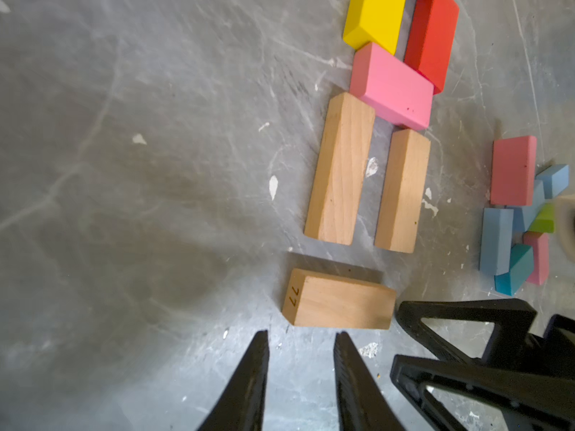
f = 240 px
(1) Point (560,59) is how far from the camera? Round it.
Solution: 12 inches
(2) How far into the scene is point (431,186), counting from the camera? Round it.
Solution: 7 inches
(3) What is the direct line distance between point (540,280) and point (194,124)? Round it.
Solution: 16 inches
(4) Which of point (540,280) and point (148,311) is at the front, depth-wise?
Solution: point (148,311)
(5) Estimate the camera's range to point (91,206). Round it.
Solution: 4 inches
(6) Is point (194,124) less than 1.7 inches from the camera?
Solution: nope
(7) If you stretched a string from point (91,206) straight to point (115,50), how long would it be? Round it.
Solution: 2 inches
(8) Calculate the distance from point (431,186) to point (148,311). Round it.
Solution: 8 inches
